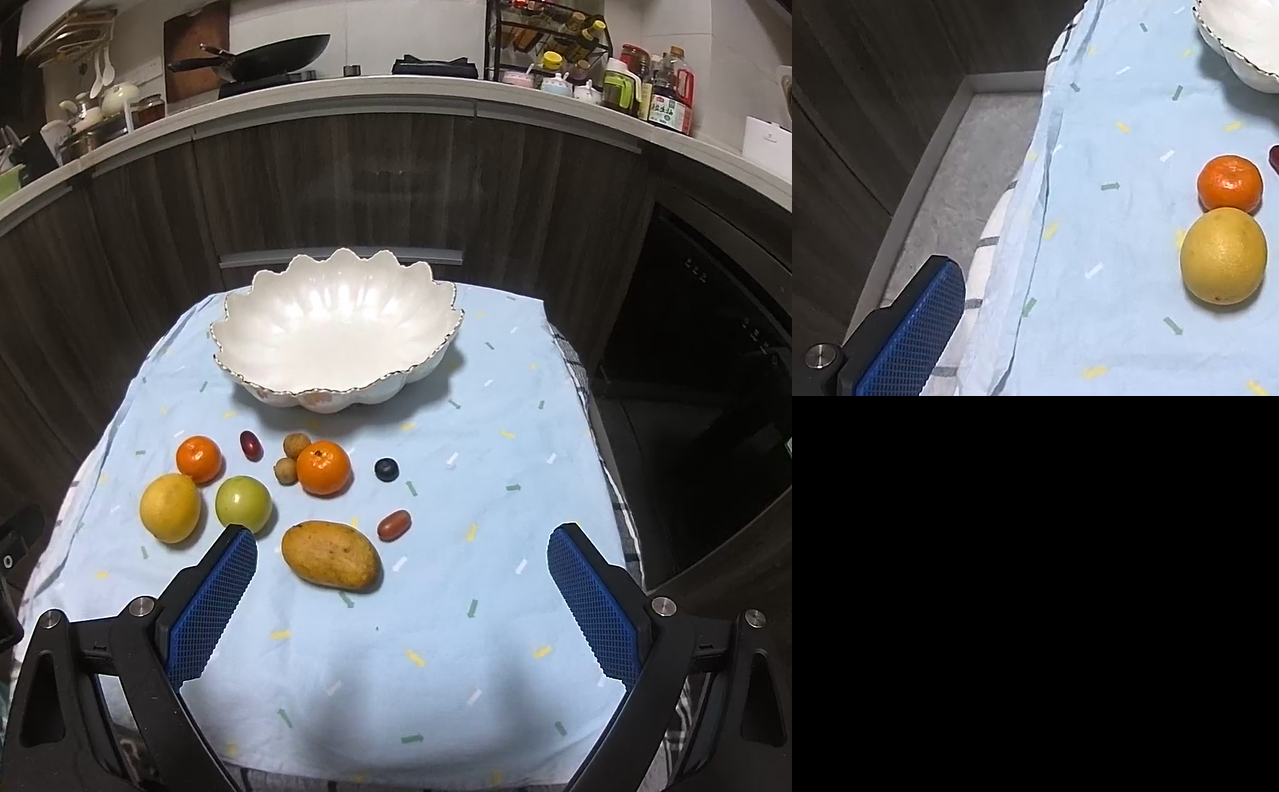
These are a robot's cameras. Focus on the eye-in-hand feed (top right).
**Give me the range from the camera to point (1071,293). (Unit: m) Digits only.**
0.312

**distance from camera to the floor seen at (977,160) (m)? Digits only.**
1.128

**I'd like the distance from the camera to point (1264,372). (Unit: m) Digits only.**
0.237

**Quick one: point (805,3) or point (1077,201), which is farther out from the camera?**
point (805,3)

**Say how far the floor seen at (977,160) is from point (1077,201). (Unit: m) Digits only.**
0.798

